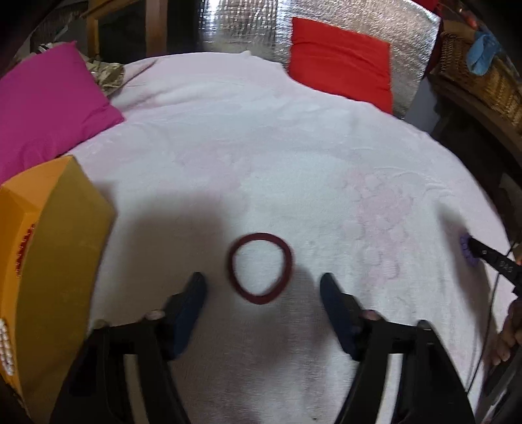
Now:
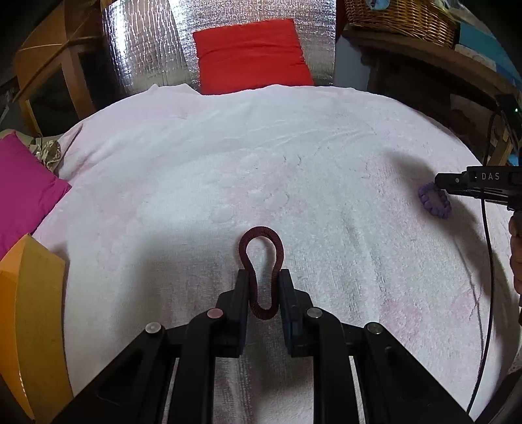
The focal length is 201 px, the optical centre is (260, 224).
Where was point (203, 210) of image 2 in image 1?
[333, 217]
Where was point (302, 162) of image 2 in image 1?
[412, 202]
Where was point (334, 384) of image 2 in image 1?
on the gripper
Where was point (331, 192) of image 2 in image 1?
[432, 242]
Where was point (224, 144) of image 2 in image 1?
[340, 149]
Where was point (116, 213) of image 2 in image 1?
[208, 175]
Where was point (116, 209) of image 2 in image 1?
[207, 169]
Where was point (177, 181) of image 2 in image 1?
[298, 169]
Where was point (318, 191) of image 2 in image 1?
[425, 237]
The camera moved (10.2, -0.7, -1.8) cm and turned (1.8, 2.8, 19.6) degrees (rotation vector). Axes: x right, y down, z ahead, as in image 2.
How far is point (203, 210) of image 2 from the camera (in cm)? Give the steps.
Match in image 1: (333, 217)
Lens distortion: small
Without the rotation = (333, 217) rotated by (-1.8, -2.8, -19.6) degrees = (317, 201)
Parallax in x = 317 - 203 = 114 px
Pixels from centre = 317 - 260 = 57 px
Depth = (focal length · move right - pixels from centre · move ahead) / parallax = (201 · 10.2 - 57 · (-1.8)) / 114 = (2050.2 - (-102.6)) / 114 = 2152.8 / 114 = 18.9 cm
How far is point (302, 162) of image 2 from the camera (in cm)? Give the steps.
Match in image 1: (412, 202)
Lens distortion: too large to triangulate
Depth ≈ 20.7 cm
